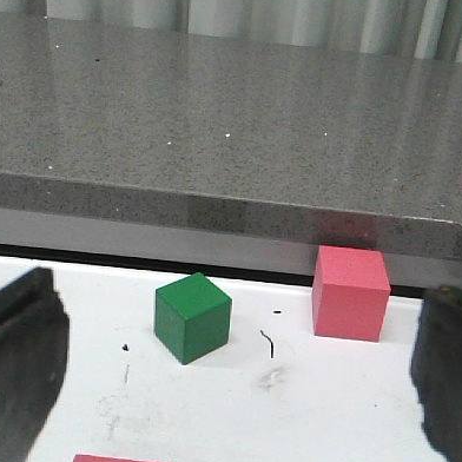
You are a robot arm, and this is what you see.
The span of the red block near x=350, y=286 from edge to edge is 2.7 inches.
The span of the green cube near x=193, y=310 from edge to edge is 3.0 inches.
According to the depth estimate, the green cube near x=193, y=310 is 18.7 inches from the camera.
